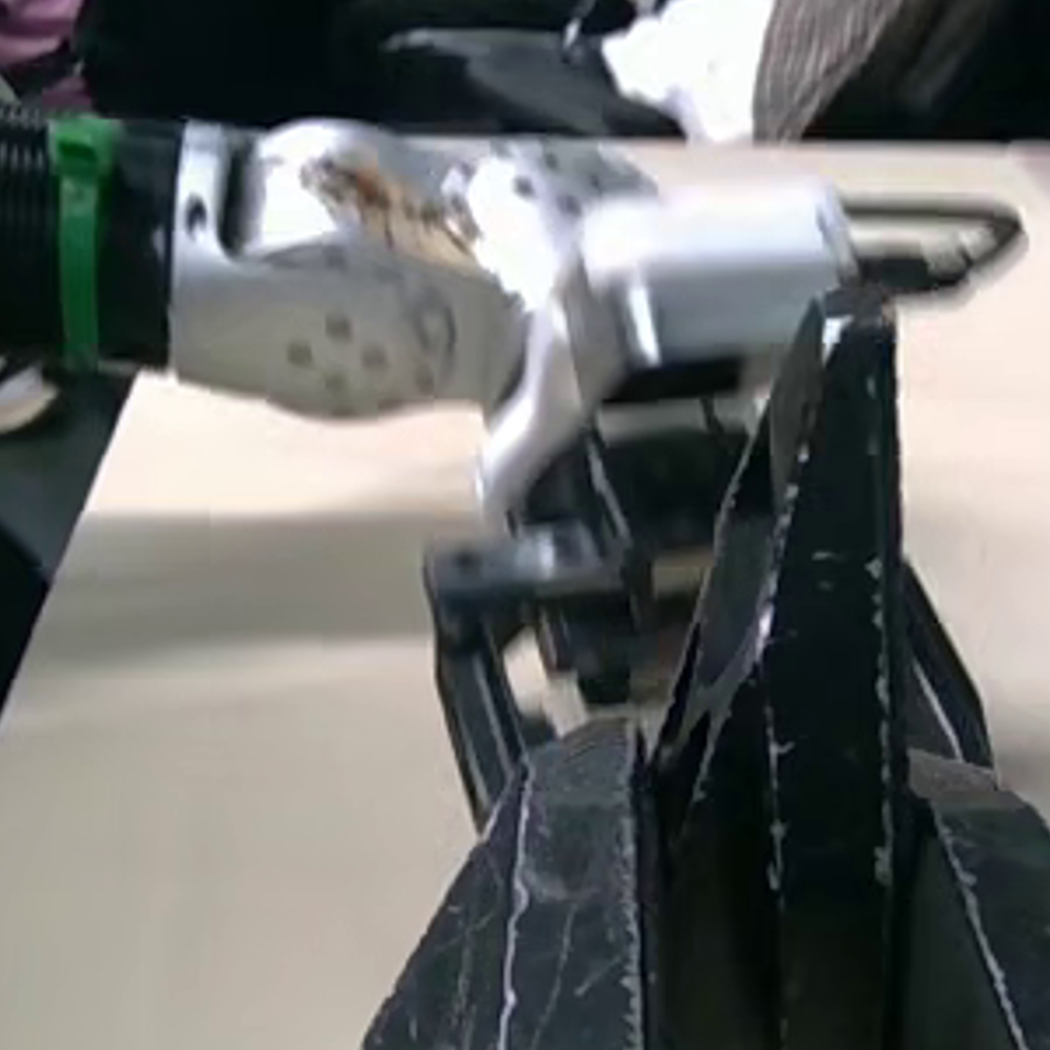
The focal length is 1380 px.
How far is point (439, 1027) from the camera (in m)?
0.064
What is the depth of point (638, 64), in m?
1.286
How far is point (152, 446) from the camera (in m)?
0.407
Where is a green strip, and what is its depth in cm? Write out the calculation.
Pixel: (85, 141)
Endpoints: (84, 117), (84, 365)
Size in pixels = 365 - 117 = 248 px
Actual size ~ 5.4 cm
Depth = focal length * actual size / size in pixels = 1380 * 5.4 / 248 = 30.0 cm
